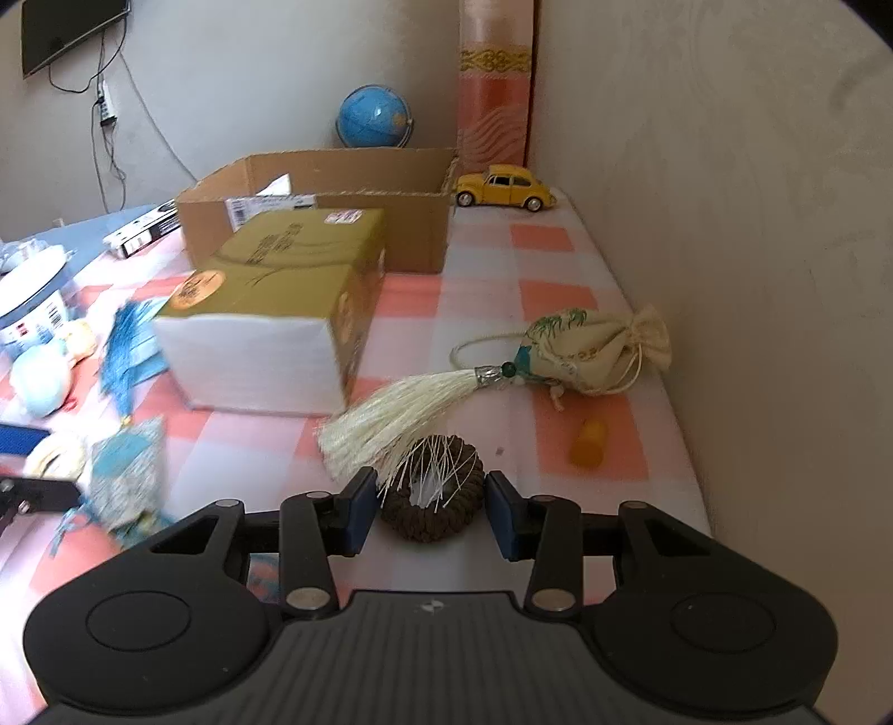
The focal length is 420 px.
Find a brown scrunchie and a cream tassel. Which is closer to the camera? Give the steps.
Brown scrunchie: pixel (428, 514), depth ≈ 14.3 cm
Cream tassel: pixel (401, 415), depth ≈ 18.5 cm
Compare the depths: 14.3 < 18.5
Closer: brown scrunchie
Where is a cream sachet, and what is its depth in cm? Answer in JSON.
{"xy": [591, 346], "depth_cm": 20.0}
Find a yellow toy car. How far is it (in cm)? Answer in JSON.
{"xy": [504, 187], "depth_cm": 40.2}
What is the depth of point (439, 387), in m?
0.199
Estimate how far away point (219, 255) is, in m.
0.205
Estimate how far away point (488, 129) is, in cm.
73.2
